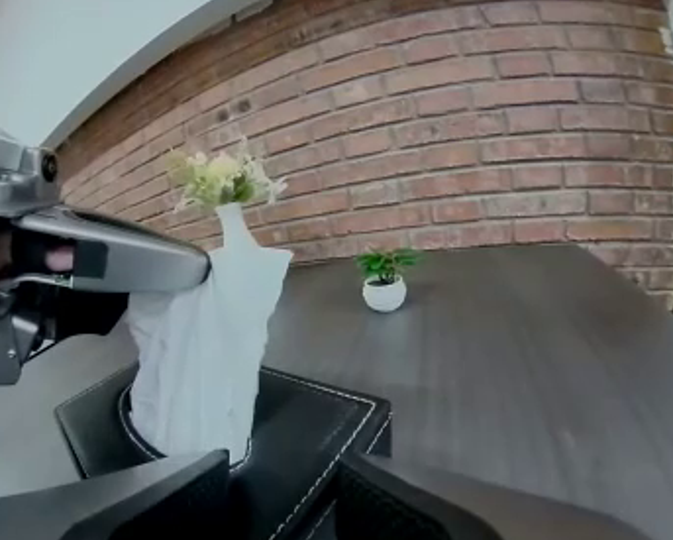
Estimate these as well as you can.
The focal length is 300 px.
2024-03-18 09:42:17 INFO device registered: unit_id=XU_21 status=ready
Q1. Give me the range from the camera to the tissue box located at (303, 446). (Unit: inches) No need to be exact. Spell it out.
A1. four inches

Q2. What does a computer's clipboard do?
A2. It temporarily holds copied or cut data so that it can be pasted somewhere else.

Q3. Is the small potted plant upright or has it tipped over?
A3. The small potted plant is standing upright.

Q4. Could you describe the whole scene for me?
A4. A robotic gripper is pulling or holding a white tissue that sticks up from a black box with light stitching. Behind it, a white vase of pale flowers and a small green plant in a round white pot stand on a dark table. A brick wall fills the background.

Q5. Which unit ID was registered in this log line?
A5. XU_21

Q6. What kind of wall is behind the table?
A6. The wall behind the table is made of reddish brick with pale mortar lines.

